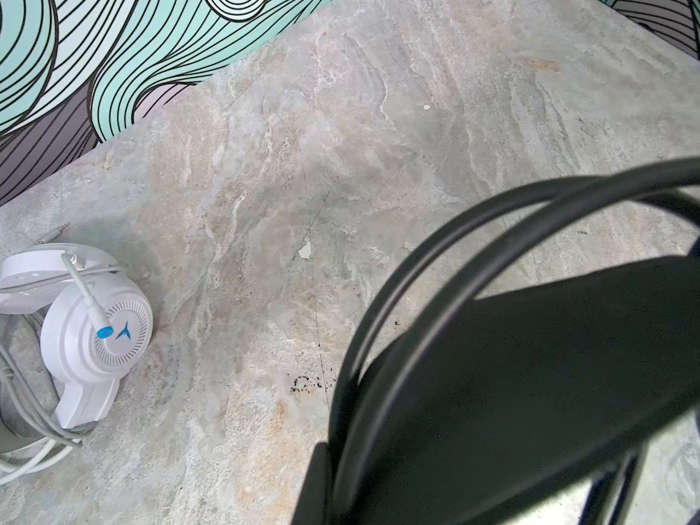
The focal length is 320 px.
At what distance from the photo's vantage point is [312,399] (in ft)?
1.03

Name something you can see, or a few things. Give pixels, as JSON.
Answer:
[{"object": "black headband", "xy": [529, 377]}]

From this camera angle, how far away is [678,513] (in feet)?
0.90

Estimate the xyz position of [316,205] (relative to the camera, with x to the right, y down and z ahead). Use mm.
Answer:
(-42, -64, 394)

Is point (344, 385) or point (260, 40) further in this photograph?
point (260, 40)

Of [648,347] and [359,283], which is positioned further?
[359,283]

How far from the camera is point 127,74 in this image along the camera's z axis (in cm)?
43.3

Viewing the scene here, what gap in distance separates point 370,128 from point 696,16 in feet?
1.62

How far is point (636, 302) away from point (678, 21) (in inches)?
26.85

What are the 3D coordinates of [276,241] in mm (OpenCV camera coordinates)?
(-88, -22, 378)

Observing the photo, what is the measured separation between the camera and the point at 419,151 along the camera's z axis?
41.6cm

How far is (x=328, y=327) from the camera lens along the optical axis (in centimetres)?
33.9

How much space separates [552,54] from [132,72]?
58.0 centimetres

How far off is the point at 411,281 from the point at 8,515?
1.507 feet

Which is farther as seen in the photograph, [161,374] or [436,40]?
[436,40]

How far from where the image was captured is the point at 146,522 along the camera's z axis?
0.28 m

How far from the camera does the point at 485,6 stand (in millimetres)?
508

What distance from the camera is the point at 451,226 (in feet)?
0.26
